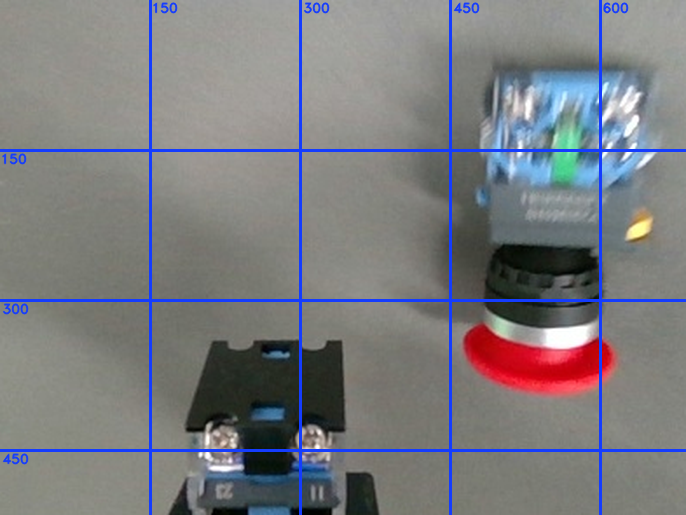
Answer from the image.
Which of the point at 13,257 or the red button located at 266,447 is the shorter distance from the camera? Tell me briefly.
The red button located at 266,447, I think.
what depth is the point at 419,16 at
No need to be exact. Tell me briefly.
Close to 17 cm.
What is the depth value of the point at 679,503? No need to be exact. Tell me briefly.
The depth is 21 cm.
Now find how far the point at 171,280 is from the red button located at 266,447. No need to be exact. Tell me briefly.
It's about 10 cm.
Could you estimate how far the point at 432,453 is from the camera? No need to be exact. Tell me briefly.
It's 22 cm away.
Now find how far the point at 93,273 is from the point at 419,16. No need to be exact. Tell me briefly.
About 13 cm apart.
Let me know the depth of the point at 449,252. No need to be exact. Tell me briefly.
Somewhere near 19 cm.
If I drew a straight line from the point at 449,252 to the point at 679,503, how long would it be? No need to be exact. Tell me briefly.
They're about 11 cm apart.
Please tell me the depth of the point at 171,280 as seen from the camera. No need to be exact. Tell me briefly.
The depth is 21 cm.
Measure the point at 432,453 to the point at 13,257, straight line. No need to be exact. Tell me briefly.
It's about 15 cm.
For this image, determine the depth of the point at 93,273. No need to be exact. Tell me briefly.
That's 22 cm.
